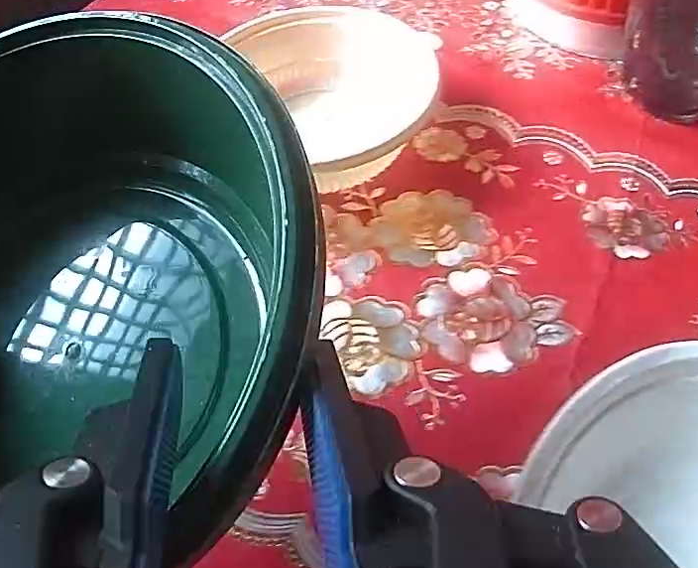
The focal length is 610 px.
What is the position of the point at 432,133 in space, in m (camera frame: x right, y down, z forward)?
(0.052, -0.089, 0.361)

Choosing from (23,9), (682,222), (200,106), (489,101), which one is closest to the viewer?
(200,106)

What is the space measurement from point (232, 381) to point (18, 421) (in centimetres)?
7.6

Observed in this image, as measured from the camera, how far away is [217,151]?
0.567ft

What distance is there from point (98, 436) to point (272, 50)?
12.98 inches

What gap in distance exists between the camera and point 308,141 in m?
0.362

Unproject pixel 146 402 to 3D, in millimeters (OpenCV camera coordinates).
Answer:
(-34, 21, 99)

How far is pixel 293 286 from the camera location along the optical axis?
12.1cm

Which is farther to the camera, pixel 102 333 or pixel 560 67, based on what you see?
pixel 560 67

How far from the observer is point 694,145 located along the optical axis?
33.9 cm

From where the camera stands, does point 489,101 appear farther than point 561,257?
Yes

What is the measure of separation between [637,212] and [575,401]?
160 mm

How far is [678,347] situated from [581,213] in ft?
0.412

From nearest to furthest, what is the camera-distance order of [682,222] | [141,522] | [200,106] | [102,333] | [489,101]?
[141,522] < [200,106] < [102,333] < [682,222] < [489,101]

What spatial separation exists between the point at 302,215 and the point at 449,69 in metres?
0.310

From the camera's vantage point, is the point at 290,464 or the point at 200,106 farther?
the point at 290,464

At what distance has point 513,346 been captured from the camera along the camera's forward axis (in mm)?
278

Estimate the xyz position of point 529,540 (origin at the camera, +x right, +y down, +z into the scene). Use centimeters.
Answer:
(2.7, 3.7, 7.9)

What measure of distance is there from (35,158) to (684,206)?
330mm

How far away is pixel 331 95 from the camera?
15.12 inches

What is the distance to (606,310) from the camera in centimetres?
28.3

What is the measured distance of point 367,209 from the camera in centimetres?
33.0

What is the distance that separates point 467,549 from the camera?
0.232 feet
